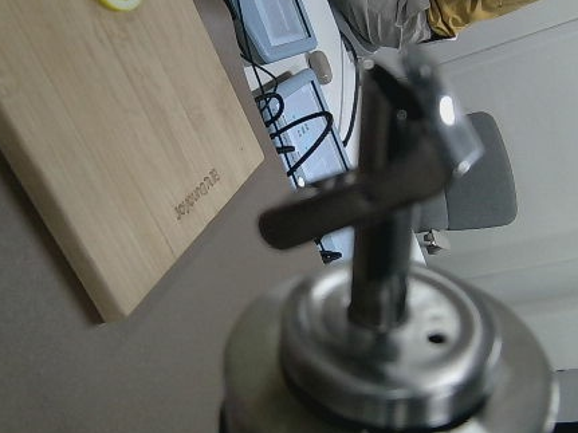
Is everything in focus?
No, the metal object in the foreground is blurry while the wooden board is sharper.
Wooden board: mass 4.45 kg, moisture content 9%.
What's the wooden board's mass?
4.45 kg
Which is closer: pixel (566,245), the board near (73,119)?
the board near (73,119)
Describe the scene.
A tilted view shows a metal device with a crossbar close to the camera and a light wooden board lying on a brownish-grey surface. Behind them are two blue-grey devices with screens, dark cables, a grey chair and some crumpled grey and mustard-coloured fabric. A bit of something yellow shows at the top edge.
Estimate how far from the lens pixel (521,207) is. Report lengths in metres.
about 2.583 metres
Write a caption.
A blurry metal device looms in front of a wooden board on a table, with screens and cables behind it.
